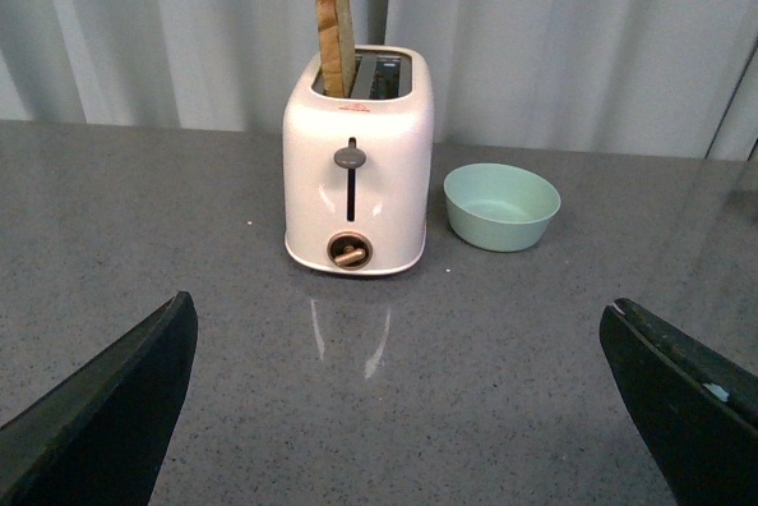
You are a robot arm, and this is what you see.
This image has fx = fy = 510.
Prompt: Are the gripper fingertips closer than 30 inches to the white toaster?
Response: Yes

